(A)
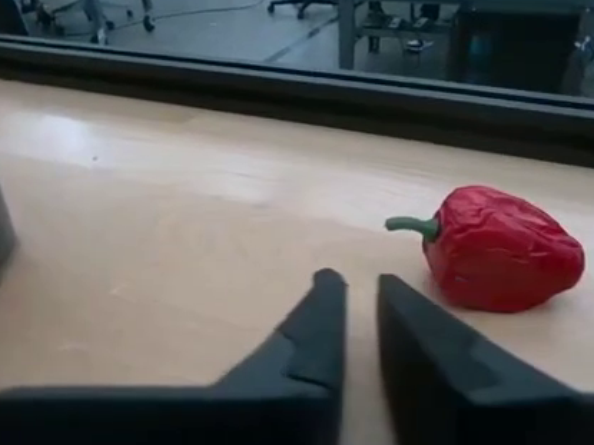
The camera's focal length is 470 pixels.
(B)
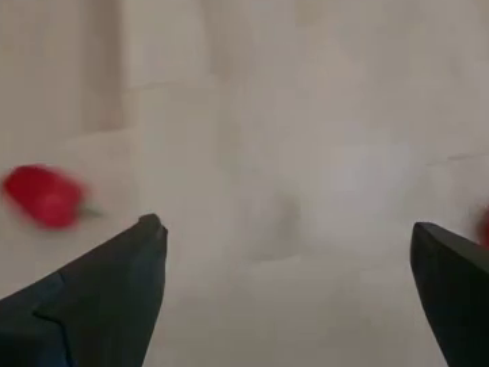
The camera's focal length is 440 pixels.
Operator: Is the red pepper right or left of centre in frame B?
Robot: left
